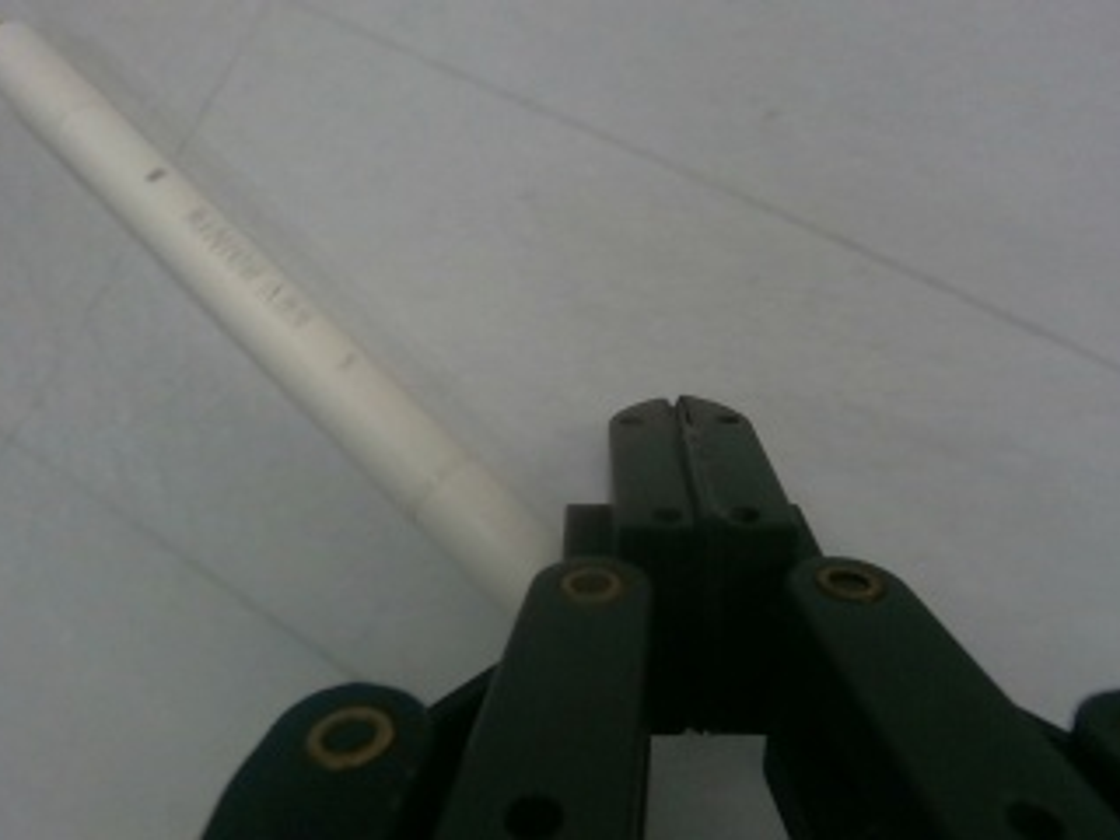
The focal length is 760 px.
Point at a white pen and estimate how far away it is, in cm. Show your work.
Pixel: (250, 299)
Edges: (232, 332), (287, 278)
Span in pixels = sqrt((287 - 232)^2 + (332 - 278)^2) = 77 px
Physical span: about 1.3 cm
Distance = focal length * physical span / span in pixels = 760 * 1.3 / 77 = 12.8 cm
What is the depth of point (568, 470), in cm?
11.8
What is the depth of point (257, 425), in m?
0.13
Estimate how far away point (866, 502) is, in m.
0.11
